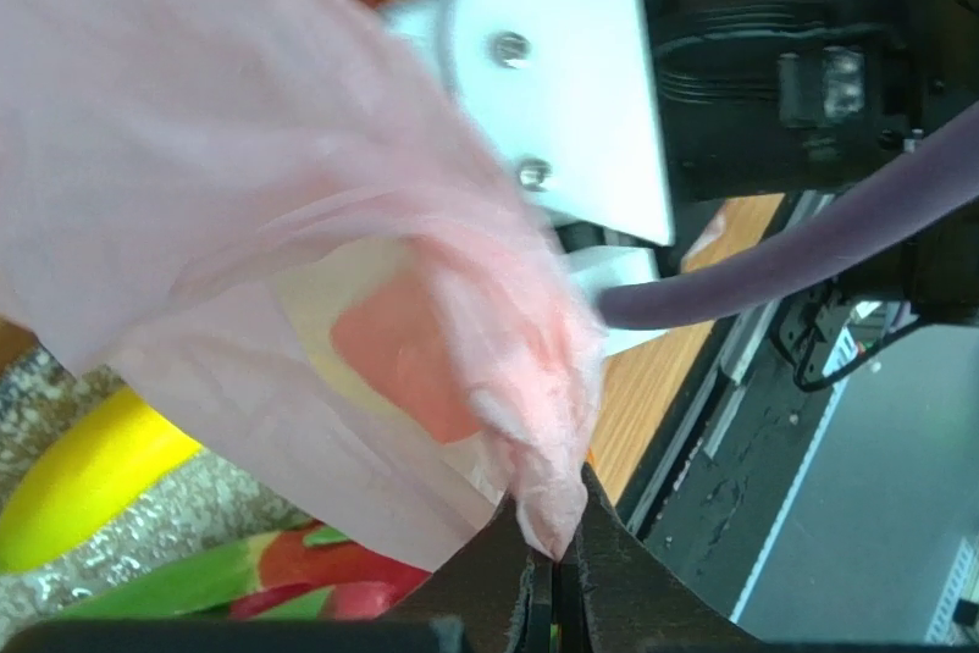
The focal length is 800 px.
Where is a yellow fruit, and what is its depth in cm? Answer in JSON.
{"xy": [114, 454], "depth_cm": 26.1}
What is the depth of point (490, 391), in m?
0.114
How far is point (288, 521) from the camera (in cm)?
33.6
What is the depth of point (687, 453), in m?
0.531
